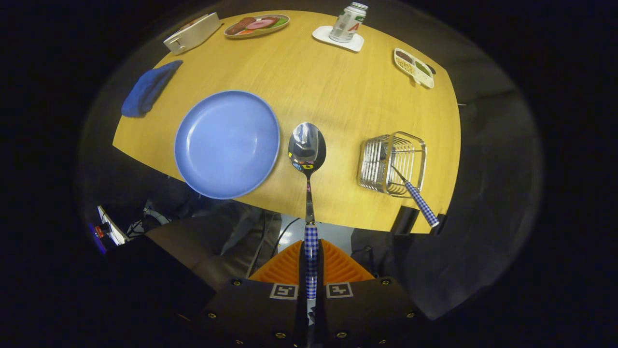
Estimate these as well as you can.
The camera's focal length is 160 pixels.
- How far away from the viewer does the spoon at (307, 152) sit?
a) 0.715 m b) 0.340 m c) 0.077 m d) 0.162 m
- d)
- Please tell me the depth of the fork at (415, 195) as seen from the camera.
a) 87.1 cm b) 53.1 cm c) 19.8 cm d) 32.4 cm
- c)
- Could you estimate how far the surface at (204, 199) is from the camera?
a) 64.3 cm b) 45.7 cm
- a)
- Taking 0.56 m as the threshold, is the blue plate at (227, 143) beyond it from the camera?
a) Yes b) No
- b)
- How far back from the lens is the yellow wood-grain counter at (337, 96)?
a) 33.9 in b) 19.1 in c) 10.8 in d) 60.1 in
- c)
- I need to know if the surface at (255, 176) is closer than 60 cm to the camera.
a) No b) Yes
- b)
